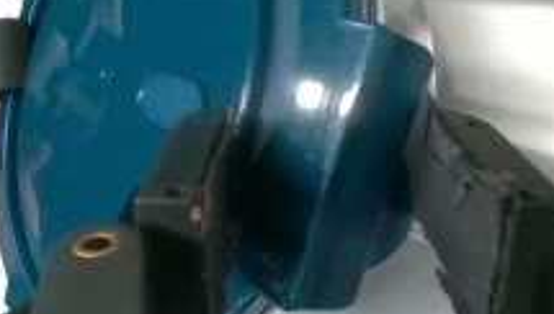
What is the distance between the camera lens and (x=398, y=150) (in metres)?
0.094

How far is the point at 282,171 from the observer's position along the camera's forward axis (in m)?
0.093

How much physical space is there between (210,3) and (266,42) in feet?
0.086

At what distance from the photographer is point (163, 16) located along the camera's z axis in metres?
0.136

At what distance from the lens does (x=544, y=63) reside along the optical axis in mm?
158

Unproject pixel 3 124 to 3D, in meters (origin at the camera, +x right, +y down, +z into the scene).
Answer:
(-0.102, -0.012, 0.208)

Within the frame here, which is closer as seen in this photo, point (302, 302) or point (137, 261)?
point (137, 261)

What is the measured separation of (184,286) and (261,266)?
0.022 m

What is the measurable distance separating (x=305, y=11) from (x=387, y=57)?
0.056 feet

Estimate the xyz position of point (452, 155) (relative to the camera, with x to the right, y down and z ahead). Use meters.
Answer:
(0.026, 0.000, 0.084)

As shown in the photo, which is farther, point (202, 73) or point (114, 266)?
point (202, 73)

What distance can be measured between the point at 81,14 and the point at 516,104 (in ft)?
0.439

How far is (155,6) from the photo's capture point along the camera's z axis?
141mm

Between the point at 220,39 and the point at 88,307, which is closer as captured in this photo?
the point at 88,307

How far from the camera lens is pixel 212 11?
0.115 meters

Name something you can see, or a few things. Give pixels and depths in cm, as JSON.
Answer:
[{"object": "dark blue lid", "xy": [153, 52], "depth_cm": 13.8}]

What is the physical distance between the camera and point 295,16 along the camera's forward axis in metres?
0.094

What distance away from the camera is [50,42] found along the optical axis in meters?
0.188
